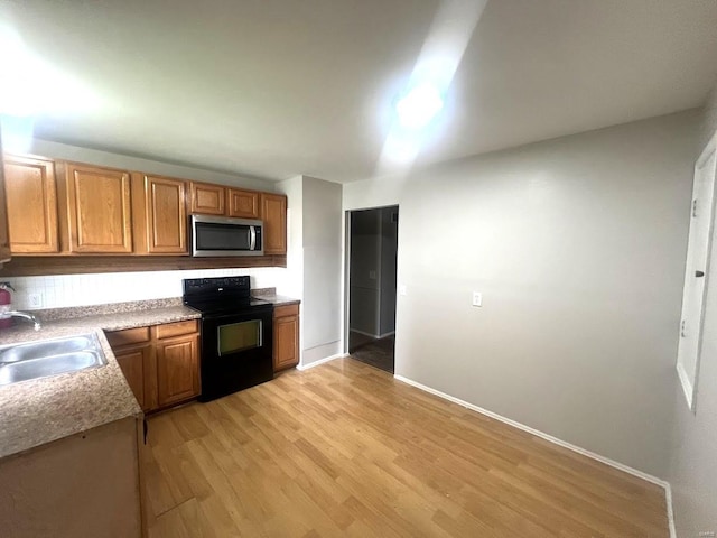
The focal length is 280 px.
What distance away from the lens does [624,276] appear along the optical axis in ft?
6.23

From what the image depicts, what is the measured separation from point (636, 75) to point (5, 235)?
3147 millimetres

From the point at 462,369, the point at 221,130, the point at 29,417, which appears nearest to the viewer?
the point at 29,417

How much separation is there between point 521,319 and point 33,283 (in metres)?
4.07

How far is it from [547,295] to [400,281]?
1428 millimetres

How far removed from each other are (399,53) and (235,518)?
2.51 metres

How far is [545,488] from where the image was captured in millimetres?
1796

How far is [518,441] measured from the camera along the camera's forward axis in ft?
7.34

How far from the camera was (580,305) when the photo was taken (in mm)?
2074

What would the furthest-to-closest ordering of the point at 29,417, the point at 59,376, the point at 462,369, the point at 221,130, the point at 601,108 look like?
the point at 462,369
the point at 221,130
the point at 601,108
the point at 59,376
the point at 29,417

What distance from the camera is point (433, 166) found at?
2.88 metres

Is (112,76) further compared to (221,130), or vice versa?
(221,130)

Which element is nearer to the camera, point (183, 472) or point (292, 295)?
point (183, 472)

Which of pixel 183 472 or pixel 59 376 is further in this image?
pixel 183 472

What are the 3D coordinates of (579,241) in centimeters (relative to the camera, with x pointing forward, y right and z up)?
(206, 162, 20)

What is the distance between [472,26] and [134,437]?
2062 mm

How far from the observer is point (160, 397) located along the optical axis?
97.7 inches

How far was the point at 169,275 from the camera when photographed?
9.86ft

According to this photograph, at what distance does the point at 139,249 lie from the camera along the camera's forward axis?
2.60m

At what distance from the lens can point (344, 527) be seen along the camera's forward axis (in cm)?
152

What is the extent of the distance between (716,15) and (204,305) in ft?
12.2

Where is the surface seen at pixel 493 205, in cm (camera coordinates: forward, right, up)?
(247, 118, 56)

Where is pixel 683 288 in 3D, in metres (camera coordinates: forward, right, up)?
(1.72, 1.98, -0.12)
